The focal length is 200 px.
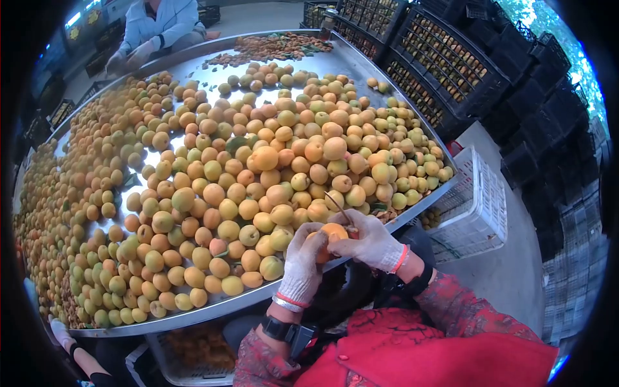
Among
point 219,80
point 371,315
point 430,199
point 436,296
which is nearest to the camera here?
point 436,296

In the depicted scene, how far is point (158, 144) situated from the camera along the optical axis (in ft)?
1.384

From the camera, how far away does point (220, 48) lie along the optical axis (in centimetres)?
70.6

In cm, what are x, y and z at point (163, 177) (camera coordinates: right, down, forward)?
(-35.8, -3.1, 37.6)

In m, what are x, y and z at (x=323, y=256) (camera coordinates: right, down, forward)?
(0.017, 0.112, 0.323)

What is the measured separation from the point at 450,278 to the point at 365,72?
91.4 centimetres

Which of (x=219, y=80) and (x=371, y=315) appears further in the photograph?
(x=219, y=80)

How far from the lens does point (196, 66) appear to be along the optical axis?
0.620 m

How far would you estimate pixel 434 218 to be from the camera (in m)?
1.027

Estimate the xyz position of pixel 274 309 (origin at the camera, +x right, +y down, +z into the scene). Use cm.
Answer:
(-6.4, 19.6, 28.0)

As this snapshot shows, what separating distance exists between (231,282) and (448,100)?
36.34 inches

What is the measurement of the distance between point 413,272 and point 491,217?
1.702 feet

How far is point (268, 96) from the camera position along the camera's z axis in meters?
0.621

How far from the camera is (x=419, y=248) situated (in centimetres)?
44.4

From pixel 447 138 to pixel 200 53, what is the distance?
1.273m

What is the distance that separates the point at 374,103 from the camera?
28.40 inches

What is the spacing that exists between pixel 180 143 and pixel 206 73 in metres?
0.341

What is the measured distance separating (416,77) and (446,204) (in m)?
0.717

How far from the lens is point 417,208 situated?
487 mm

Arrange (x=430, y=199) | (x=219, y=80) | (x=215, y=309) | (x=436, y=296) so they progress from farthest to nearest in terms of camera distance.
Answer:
(x=219, y=80) → (x=430, y=199) → (x=215, y=309) → (x=436, y=296)

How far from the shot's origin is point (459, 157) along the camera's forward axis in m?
0.690

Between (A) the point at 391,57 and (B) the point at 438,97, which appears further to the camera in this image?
(A) the point at 391,57

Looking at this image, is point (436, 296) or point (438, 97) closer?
point (436, 296)
